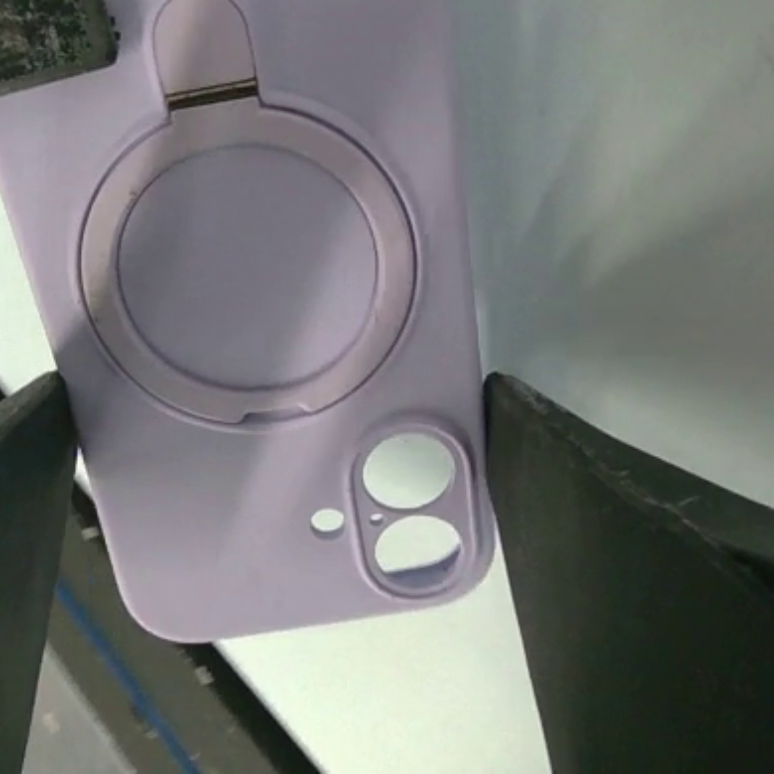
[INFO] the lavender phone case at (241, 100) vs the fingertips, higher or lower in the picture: Higher.
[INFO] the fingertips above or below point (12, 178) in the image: Below.
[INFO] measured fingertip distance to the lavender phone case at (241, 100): 6 centimetres.
